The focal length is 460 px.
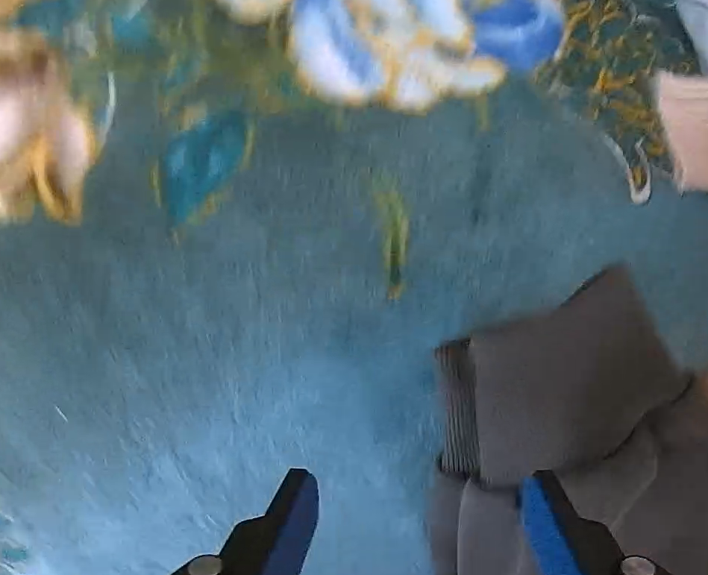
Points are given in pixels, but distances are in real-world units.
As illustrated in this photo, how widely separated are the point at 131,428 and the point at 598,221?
229 millimetres

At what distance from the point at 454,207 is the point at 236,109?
0.099 m

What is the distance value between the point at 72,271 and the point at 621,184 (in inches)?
10.20

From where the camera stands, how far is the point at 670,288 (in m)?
0.213

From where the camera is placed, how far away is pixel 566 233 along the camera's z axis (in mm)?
200

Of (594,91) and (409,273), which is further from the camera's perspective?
(594,91)

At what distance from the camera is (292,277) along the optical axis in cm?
17.1

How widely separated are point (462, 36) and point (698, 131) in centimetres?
16.2

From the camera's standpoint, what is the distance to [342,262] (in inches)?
6.92

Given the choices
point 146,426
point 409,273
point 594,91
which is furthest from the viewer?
point 594,91

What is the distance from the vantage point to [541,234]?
19.6 centimetres

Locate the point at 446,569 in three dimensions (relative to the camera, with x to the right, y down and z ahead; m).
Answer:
(0.037, 0.120, 0.167)

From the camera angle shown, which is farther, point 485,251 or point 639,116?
point 639,116

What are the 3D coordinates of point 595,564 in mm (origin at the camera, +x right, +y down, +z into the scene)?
(44, 50, 64)

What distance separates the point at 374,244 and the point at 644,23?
25.7cm

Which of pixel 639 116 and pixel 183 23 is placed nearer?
pixel 183 23

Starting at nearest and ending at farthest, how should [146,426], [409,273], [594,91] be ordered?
[146,426]
[409,273]
[594,91]

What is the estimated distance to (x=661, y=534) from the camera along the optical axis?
12.9 centimetres

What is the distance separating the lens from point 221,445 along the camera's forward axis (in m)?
0.159

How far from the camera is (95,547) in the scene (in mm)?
141

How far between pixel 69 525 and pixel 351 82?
215 millimetres

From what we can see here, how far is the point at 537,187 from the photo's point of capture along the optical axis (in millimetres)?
198

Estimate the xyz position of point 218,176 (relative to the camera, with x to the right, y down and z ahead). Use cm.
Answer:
(-5.2, -4.3, 16.8)
